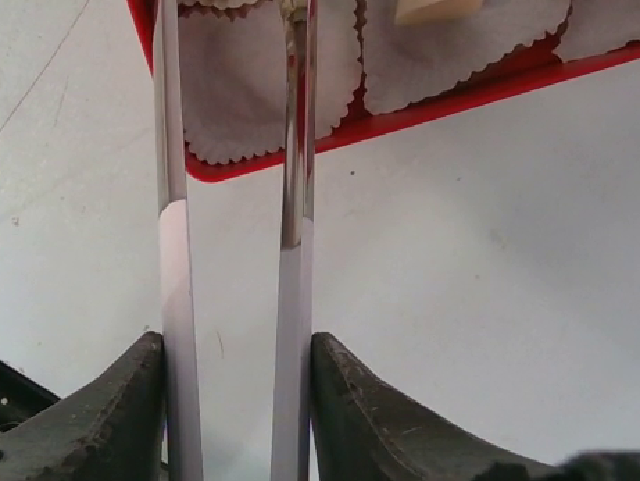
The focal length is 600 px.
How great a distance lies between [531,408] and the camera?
343mm

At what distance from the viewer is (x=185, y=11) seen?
0.810 feet

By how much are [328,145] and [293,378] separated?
129 millimetres

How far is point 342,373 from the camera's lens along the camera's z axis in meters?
0.111

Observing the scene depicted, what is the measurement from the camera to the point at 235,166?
243 millimetres

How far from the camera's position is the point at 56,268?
0.285m

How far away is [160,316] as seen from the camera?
0.299 meters

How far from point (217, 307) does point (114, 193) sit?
0.252ft

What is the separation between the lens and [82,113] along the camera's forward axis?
265mm

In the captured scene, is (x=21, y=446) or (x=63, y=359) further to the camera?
(x=63, y=359)

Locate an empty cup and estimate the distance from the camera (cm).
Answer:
[243, 75], 26.5 cm

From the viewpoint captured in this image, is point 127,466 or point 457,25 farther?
point 457,25

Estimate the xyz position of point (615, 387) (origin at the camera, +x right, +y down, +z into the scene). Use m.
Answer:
(0.160, 0.081, 0.345)

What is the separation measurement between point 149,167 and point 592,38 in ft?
0.653

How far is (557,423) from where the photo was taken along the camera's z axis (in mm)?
348

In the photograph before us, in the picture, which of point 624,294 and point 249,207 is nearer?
point 249,207

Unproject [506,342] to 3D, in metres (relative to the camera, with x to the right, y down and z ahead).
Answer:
(0.097, 0.054, 0.329)

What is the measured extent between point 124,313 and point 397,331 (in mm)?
142
